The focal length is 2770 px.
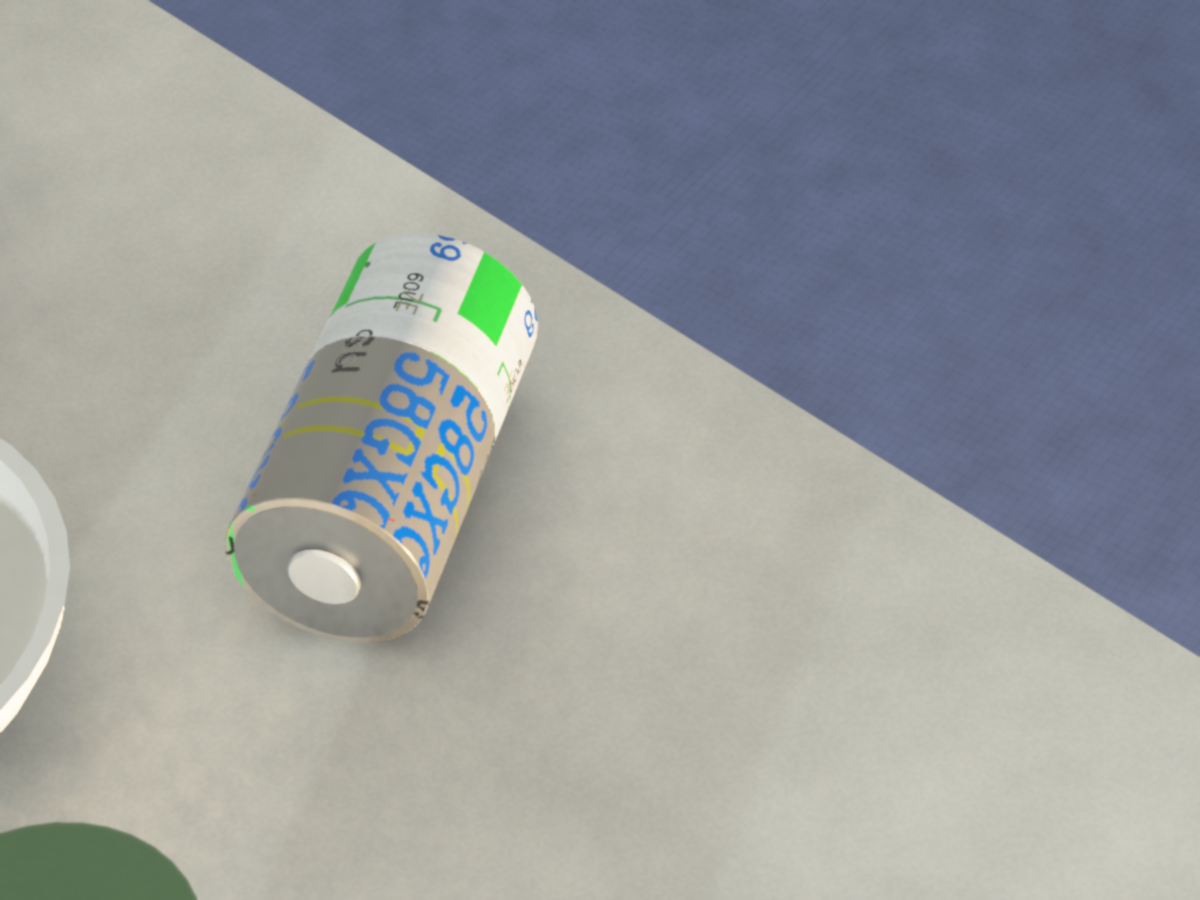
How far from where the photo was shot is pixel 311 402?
1.415 ft

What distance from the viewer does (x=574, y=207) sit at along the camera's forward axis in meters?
2.462

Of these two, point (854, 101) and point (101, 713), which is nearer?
point (101, 713)

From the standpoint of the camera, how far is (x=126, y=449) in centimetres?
46.9

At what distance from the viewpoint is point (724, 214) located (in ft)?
8.035

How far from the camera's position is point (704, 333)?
2348mm

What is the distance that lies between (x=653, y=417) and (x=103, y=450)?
9.3 centimetres

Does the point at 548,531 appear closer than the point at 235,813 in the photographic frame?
No

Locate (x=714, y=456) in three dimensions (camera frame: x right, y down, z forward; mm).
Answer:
(19, 1, 463)

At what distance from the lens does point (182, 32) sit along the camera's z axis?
54.6 centimetres

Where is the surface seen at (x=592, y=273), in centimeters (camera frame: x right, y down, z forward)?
(-0.7, -15.3, 240.3)

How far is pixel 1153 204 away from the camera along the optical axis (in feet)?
8.001

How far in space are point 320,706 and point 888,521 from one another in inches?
3.82

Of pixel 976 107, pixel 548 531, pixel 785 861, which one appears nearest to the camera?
pixel 785 861

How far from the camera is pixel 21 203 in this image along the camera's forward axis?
1.682 feet

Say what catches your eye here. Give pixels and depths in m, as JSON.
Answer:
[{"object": "battery", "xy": [384, 440], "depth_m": 0.424}]

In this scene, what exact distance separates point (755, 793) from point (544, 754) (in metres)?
0.033
